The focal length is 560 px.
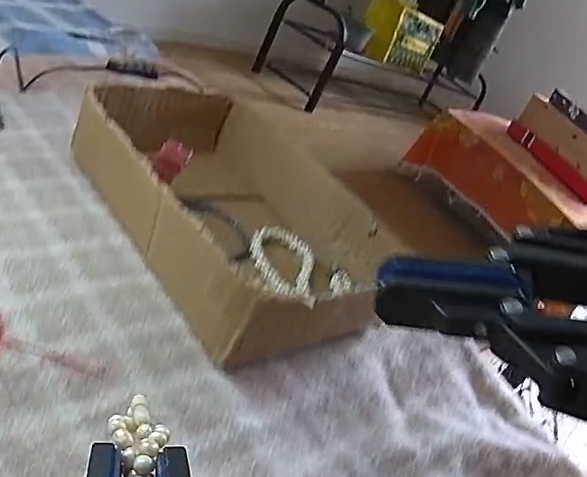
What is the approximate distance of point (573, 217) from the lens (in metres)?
1.578

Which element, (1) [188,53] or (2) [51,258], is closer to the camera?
(2) [51,258]

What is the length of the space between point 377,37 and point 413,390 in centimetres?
208.9

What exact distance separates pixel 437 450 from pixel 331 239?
19.4 cm

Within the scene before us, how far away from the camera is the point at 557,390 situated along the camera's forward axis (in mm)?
155

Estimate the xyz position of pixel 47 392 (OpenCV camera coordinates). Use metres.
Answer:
(-0.124, 0.078, 0.255)

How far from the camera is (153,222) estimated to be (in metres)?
0.359

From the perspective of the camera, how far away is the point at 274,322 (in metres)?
0.320

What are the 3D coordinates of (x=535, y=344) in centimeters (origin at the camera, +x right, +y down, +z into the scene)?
(8.0, 3.0, 16.7)

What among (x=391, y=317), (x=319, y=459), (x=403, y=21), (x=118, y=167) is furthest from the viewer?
(x=403, y=21)

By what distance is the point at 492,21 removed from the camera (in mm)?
2402

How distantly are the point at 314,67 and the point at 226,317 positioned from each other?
2399 millimetres

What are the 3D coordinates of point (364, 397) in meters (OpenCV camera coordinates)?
(0.052, 0.107, 0.374)

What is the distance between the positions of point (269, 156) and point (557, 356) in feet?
1.289

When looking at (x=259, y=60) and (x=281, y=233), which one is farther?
(x=259, y=60)

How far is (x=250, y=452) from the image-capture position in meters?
0.292

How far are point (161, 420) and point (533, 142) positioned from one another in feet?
6.412

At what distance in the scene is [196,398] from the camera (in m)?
0.302

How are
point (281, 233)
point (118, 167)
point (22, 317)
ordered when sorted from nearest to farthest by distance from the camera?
point (22, 317) → point (118, 167) → point (281, 233)

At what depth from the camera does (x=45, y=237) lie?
34.9 centimetres

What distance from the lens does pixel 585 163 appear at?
1.814 m

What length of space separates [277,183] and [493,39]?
2.391 meters

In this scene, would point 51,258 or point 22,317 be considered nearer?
point 22,317
